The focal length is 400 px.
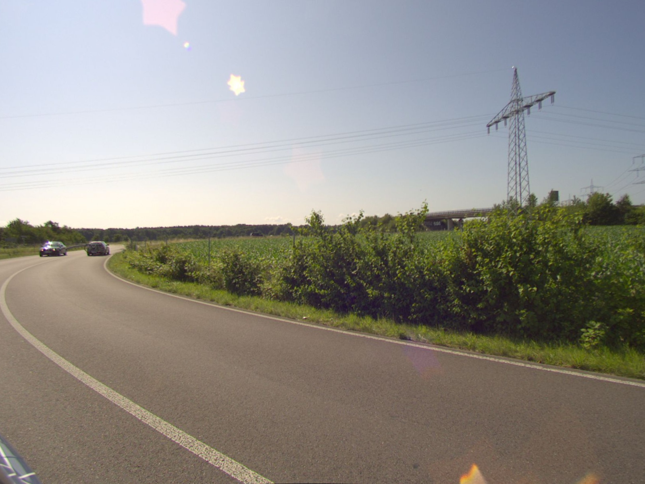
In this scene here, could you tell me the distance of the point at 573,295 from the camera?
22.3ft

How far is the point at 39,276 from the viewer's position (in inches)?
746

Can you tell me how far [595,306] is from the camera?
21.2ft

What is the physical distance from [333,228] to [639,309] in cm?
621

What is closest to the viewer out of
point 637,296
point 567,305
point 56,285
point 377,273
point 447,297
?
point 637,296

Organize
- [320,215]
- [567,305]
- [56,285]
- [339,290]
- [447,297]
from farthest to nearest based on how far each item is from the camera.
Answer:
[56,285], [320,215], [339,290], [447,297], [567,305]

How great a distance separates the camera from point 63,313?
29.9 ft

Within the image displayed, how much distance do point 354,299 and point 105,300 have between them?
294 inches

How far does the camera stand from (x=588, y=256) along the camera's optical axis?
21.5ft

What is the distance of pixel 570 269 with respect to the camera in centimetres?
672

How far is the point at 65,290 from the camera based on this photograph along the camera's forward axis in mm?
13822

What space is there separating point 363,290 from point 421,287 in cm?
143

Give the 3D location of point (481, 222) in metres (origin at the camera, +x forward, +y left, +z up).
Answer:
(8.03, -3.15, 0.37)

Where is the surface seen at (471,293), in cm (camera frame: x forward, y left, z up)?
(752, -276, -92)

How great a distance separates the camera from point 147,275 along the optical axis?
19513 mm

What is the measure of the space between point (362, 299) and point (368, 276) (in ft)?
1.68

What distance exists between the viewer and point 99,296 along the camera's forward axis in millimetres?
12374

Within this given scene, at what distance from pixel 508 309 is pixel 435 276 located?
4.74 feet

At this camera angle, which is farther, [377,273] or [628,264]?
[377,273]

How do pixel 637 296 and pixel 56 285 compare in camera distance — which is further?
pixel 56 285

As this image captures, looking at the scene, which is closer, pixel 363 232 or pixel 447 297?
pixel 447 297

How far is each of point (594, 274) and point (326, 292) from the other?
5213 millimetres

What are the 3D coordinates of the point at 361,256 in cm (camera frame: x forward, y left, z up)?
(945, -91, -32)
